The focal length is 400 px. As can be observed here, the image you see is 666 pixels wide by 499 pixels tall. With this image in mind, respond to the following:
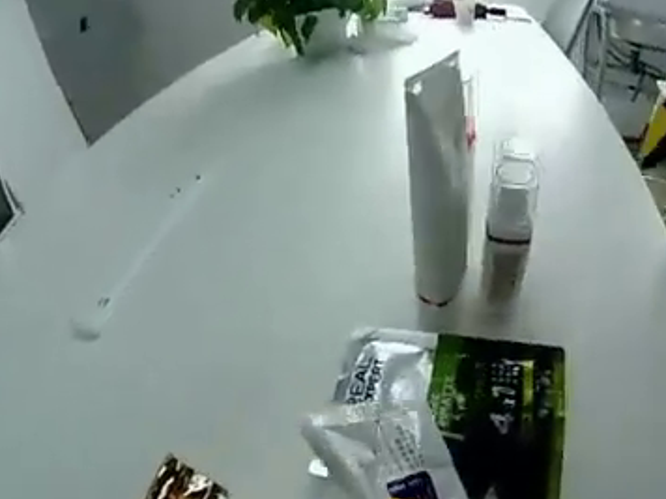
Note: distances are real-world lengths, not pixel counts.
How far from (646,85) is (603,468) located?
7.668ft

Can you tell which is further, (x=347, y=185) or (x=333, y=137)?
(x=333, y=137)

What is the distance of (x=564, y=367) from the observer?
23.0 cm

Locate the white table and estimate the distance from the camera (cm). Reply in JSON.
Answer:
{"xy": [227, 288], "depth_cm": 35.8}

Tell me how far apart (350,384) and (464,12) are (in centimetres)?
128.4

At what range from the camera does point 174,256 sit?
1.365 feet

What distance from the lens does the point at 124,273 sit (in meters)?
0.422

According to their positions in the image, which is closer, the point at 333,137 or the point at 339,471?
the point at 339,471

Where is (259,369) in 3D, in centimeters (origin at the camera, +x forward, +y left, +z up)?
(28.6, 5.7, -8.9)

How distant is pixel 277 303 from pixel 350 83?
536mm

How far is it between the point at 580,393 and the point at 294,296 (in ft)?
0.780

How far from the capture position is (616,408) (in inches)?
7.81

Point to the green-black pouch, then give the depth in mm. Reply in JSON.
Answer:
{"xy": [494, 419], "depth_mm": 214}

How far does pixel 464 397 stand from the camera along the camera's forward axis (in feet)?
0.753

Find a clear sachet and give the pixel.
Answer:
[376, 447]

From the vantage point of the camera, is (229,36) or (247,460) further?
(229,36)

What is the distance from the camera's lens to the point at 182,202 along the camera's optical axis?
502mm

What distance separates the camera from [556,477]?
0.178 meters

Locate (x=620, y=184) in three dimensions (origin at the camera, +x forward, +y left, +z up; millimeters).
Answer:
(366, -325, 93)

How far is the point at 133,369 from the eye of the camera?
0.314m
